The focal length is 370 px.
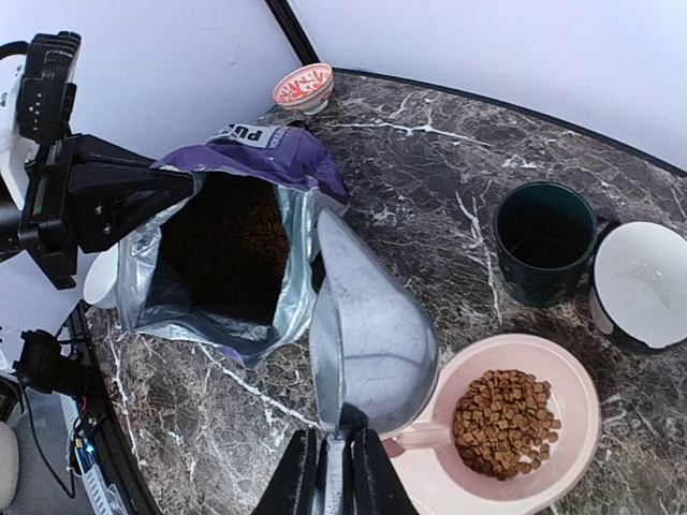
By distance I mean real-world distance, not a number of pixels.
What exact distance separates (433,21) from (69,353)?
2.757 ft

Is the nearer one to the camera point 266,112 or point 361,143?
point 361,143

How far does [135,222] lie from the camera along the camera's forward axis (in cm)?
21.8

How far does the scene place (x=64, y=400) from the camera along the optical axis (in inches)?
20.14

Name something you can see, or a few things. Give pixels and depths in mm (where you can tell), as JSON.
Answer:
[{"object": "metal scoop", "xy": [370, 322], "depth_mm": 91}, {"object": "red-patterned dish", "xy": [302, 86]}]

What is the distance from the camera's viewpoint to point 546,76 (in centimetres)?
38.5

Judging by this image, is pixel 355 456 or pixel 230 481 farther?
pixel 230 481

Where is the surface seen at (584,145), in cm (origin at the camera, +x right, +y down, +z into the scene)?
(31.3, -14.1, 37.1)

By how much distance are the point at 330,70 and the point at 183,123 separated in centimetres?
30.4

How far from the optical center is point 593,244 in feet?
0.766

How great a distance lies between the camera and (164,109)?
0.609 metres

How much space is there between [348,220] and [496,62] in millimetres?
308

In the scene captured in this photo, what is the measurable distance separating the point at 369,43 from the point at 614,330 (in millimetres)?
592

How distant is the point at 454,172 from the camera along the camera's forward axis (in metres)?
0.432

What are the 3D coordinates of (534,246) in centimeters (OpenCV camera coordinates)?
(19.5, -1.2, 32.3)

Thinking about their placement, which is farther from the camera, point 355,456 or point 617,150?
point 617,150

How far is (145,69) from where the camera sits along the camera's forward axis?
1.793ft

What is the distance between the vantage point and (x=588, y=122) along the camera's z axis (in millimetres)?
386
